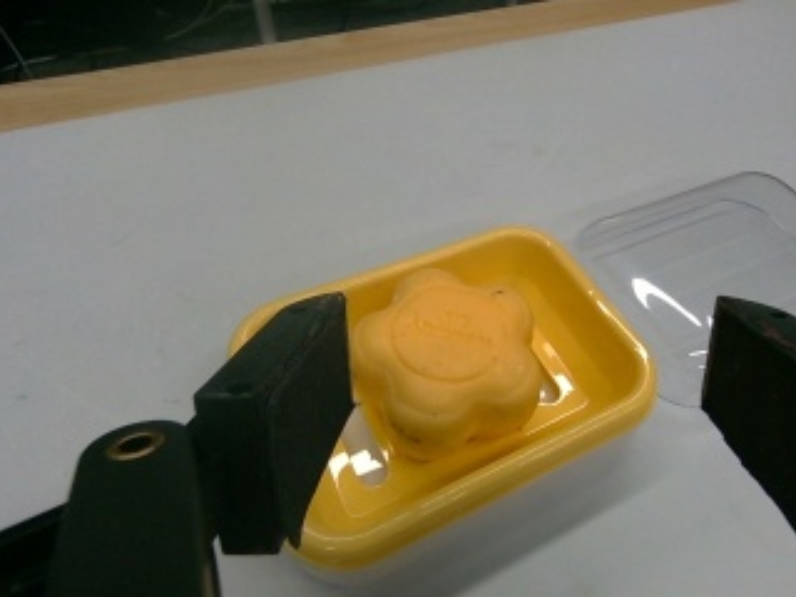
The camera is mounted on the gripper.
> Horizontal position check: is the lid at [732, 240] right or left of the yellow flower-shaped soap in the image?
right
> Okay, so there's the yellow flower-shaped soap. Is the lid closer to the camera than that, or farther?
farther
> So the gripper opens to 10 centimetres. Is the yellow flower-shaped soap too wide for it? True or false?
false
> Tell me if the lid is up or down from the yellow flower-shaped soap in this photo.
up
